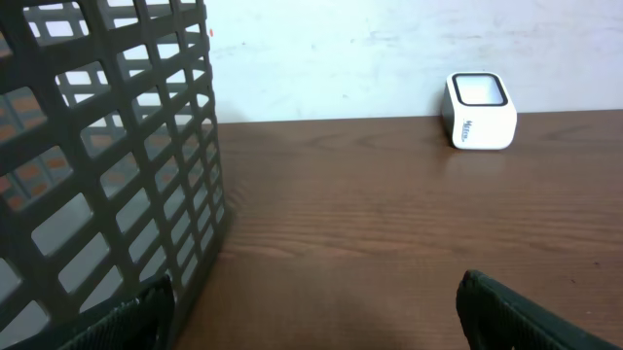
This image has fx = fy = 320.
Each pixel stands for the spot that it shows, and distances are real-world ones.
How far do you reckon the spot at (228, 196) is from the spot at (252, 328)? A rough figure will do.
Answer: Around 19cm
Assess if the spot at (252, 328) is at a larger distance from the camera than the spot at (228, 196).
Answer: No
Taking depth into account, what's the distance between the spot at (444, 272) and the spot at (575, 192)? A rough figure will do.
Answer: Around 23cm
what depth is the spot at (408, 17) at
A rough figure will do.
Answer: Around 51cm
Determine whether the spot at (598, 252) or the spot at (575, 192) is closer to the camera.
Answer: The spot at (598, 252)
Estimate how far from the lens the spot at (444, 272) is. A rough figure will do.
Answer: Around 30cm
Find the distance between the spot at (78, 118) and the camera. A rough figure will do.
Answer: Around 13cm
